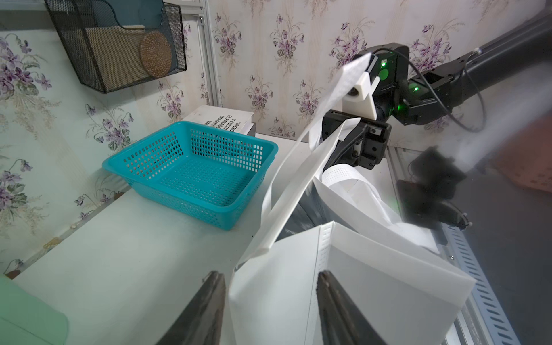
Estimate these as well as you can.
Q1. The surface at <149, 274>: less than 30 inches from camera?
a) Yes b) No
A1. a) Yes

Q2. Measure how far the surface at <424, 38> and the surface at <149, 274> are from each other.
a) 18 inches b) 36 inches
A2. b) 36 inches

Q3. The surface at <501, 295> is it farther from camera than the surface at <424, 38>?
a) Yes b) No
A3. b) No

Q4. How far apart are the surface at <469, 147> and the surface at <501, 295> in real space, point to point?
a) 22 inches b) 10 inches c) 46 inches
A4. b) 10 inches

